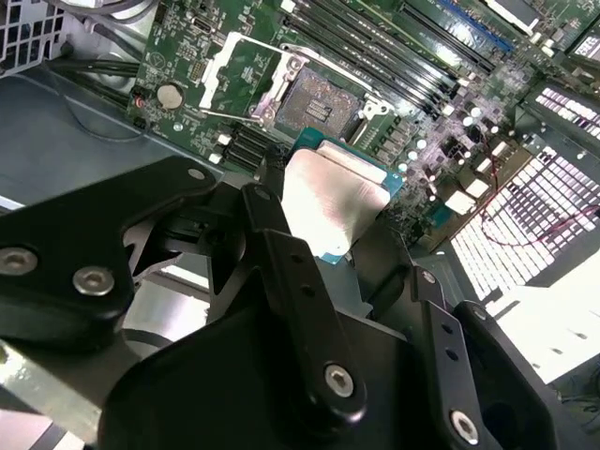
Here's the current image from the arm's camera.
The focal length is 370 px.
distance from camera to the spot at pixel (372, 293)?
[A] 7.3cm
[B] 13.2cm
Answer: B
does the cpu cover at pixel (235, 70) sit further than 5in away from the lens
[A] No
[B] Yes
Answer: B
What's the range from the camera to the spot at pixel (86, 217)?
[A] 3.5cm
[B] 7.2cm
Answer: B
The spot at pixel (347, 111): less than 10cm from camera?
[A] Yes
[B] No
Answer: B
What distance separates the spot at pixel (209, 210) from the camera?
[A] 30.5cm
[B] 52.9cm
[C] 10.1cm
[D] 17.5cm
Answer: C
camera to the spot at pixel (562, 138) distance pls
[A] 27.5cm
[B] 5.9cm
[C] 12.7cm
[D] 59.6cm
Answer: A
